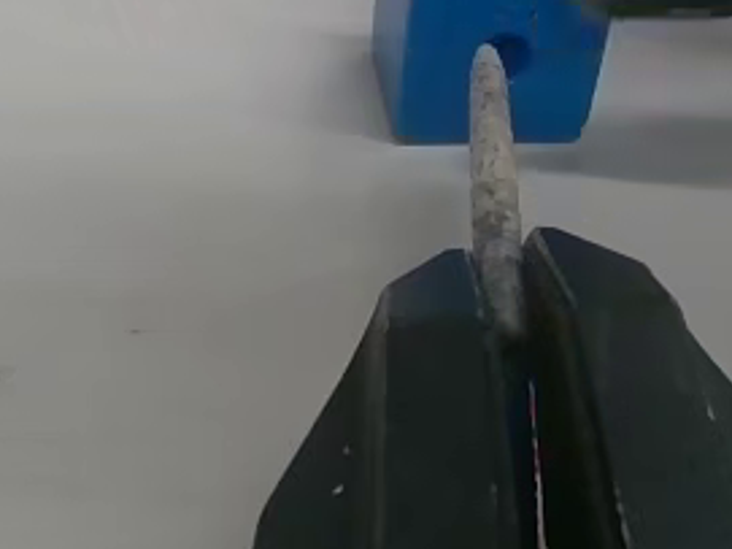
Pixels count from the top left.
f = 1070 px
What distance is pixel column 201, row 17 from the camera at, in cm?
Approximately 17.7cm.
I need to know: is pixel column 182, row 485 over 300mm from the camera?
nope
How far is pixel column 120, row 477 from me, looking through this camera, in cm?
Maybe 10.7cm.
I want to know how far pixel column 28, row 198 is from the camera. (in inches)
5.4in or so.
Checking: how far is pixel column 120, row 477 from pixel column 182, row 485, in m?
Roughly 0.006m.
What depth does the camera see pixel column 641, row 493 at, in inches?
I'd estimate 2.5in.
